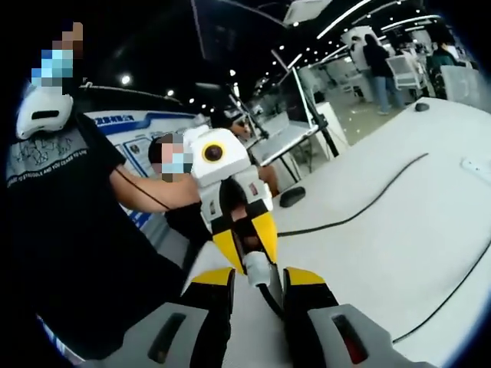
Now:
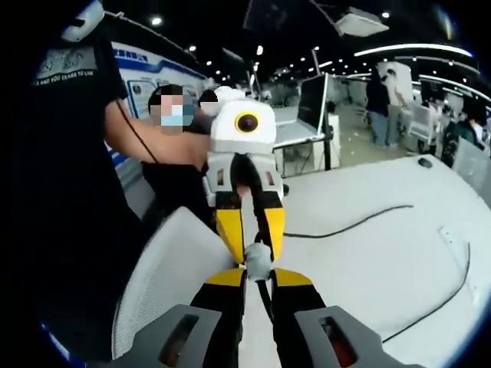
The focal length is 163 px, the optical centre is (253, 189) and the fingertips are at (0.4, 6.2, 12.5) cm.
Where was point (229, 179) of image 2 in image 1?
[218, 205]
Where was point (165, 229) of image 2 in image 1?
[196, 267]
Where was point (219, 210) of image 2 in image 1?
[215, 235]
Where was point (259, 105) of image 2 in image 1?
[218, 133]
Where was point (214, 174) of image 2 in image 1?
[207, 206]
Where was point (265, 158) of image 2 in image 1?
[246, 173]
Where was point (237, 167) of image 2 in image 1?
[225, 192]
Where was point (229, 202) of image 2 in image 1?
[223, 225]
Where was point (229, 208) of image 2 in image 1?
[223, 230]
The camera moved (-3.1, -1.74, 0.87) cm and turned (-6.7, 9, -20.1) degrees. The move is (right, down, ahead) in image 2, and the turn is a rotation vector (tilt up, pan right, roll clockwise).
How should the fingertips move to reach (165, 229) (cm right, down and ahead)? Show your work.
In image 1: (196, 267)
Lens distortion: too large to triangulate
Estimated depth: about 26.8 cm
Right of the camera: about -16.5 cm
Down from the camera: about 7.5 cm
Offset = (right, down, depth) - fingertips = (-16.5, 7.5, 26.8) - (0.4, 6.2, 12.5) = (-16.9, 1.3, 14.3) cm
Between the fingers? no
